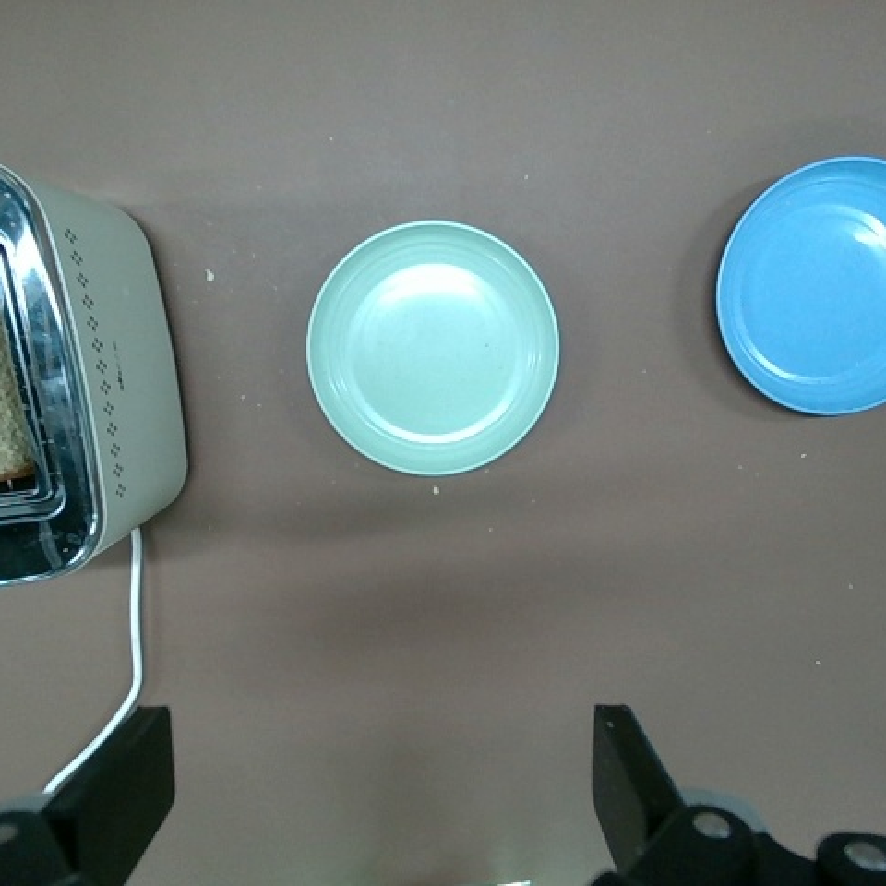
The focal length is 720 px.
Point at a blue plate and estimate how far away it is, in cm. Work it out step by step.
Pixel: (840, 287)
Edge pixels: (841, 157), (841, 412)
Size in pixels = 412 - 157 = 255 px
True size ≈ 19.8 cm
Depth = focal length · true size / size in pixels = 720 · 19.8 / 255 = 55.9 cm
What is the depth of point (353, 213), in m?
0.57
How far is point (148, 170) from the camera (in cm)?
56.1
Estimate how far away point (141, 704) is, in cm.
64.3
